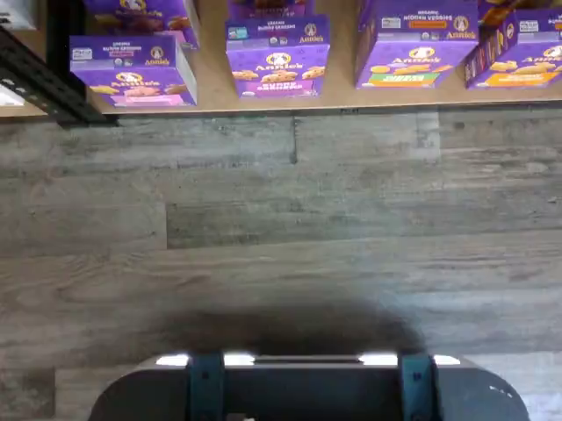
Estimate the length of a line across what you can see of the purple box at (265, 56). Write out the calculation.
Real size ≈ 13.7 cm
Endpoints: (228, 58), (328, 55)
Size in the image = √((328 - 228)² + (58 - 55)²) = 100 px
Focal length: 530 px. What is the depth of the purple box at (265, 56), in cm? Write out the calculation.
Distance from the camera = focal length · real size / size in the image = 530 · 13.7 / 100 = 72.6 cm
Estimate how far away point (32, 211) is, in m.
0.951
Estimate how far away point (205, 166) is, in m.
0.961
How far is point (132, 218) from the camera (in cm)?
95.1
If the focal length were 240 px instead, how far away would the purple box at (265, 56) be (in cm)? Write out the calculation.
Distance from the camera = focal length · real size / size in the image = 240 · 13.7 / 100 = 32.9 cm
